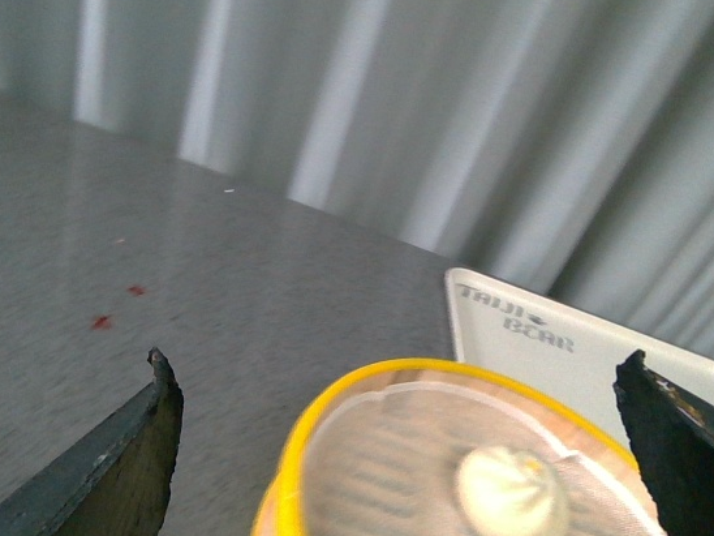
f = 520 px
### Pick the farther one: pixel (106,44) or the bun @ (511,500).
pixel (106,44)

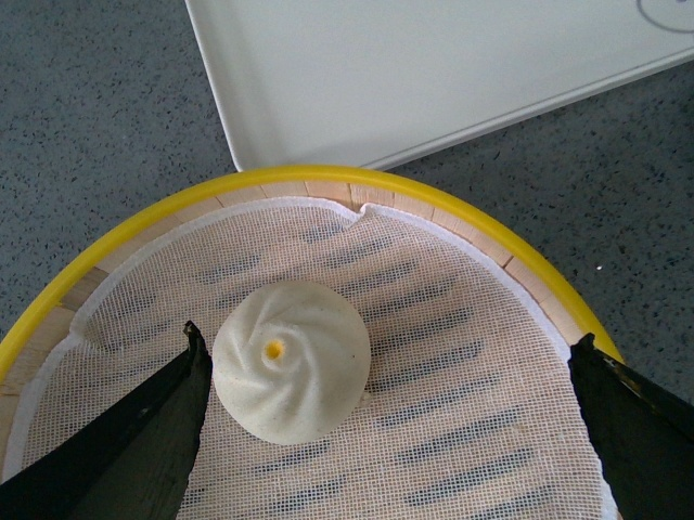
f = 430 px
### Pick the farther one: pixel (364,108) or the bun @ (290,364).
pixel (364,108)

